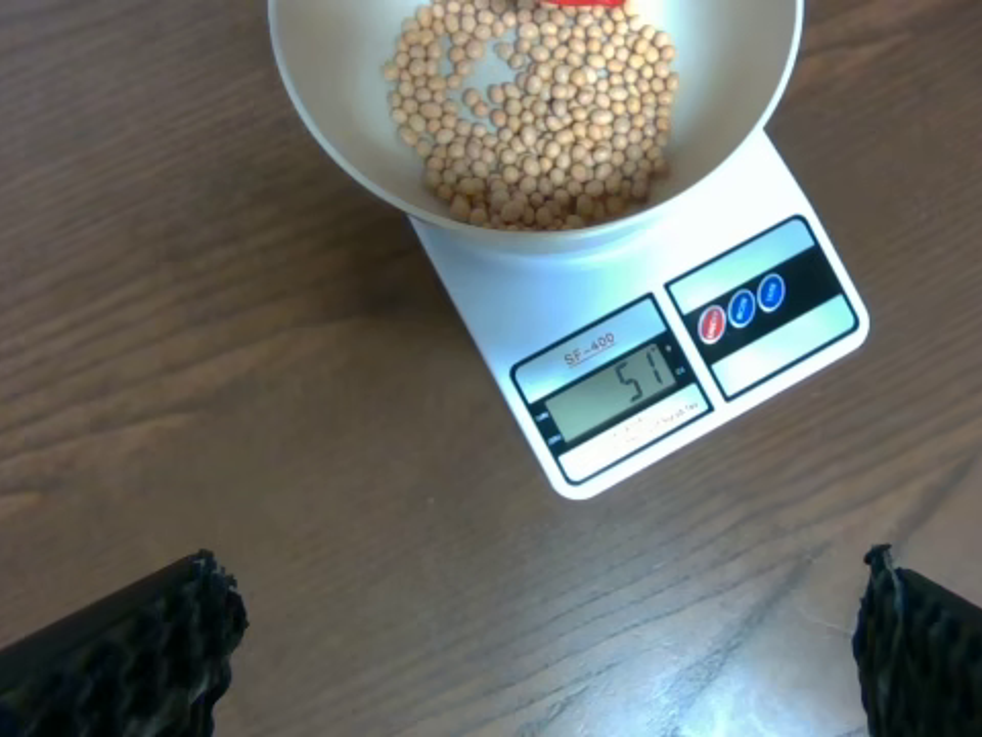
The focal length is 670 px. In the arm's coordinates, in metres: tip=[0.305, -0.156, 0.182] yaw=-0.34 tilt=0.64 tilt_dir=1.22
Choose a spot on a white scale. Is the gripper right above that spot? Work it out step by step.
White scale: pixel (645, 336)
Where the gripper would land: (548, 532)
Gap right in the image ≈ 0.039 m
Gap up in the image ≈ 0.079 m
Image right, in the arm's axes = (cos(yaw), sin(yaw)) = (cos(-0.34), sin(-0.34)) = (0.943, -0.333)
Image up, in the arm's axes = (-sin(yaw), cos(yaw)) = (0.333, 0.943)
Move = gap right * image right + gap up * image up = 0.039 * (0.943, -0.333) + 0.079 * (0.333, 0.943) = (0.063, 0.062) m
New position = tip + move = (0.305, -0.156) + (0.063, 0.062) = (0.368, -0.094) m
Distance to move = sqrt(0.063^2 + 0.062^2) = 0.088 m
Lined up (within 0.02 m)? 0.088 >= 0.02, so no
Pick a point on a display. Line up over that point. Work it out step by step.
Display: pixel (637, 379)
Where the gripper would land: (548, 532)
Gap right in the image ≈ 0.036 m
Gap up in the image ≈ 0.061 m
Image right, in the arm's axes = (cos(yaw), sin(yaw)) = (cos(-0.34), sin(-0.34)) = (0.943, -0.333)
Image up, in the arm's axes = (-sin(yaw), cos(yaw)) = (0.333, 0.943)
Move = gap right * image right + gap up * image up = 0.036 * (0.943, -0.333) + 0.061 * (0.333, 0.943) = (0.054, 0.046) m
New position = tip + move = (0.305, -0.156) + (0.054, 0.046) = (0.359, -0.110) m
Distance to move = sqrt(0.054^2 + 0.046^2) = 0.071 m
Lined up before moving (within 0.02 m)? 0.071 >= 0.02, so no
